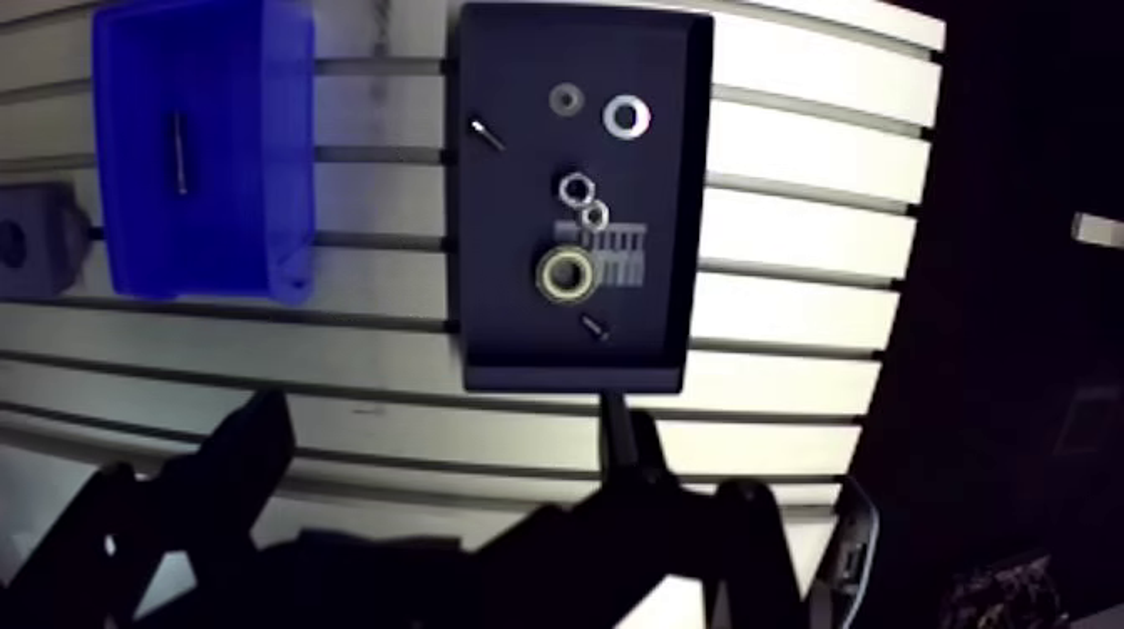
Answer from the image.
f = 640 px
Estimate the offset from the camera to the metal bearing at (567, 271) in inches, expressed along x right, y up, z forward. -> (0.3, 1.3, 14.0)
